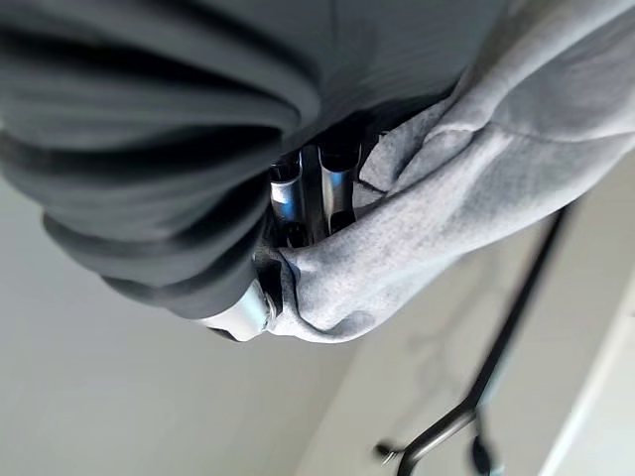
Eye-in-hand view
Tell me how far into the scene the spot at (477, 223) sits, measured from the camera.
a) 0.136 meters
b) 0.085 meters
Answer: b)
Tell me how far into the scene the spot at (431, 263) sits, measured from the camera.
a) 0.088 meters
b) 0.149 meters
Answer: a)
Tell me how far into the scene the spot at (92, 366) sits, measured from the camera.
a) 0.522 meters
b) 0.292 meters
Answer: a)
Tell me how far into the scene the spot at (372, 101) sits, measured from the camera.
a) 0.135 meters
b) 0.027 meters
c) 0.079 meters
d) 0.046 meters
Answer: c)
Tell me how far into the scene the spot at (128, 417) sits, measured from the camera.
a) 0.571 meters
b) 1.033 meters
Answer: a)
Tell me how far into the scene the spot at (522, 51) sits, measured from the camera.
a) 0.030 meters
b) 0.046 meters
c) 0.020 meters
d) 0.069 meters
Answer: d)
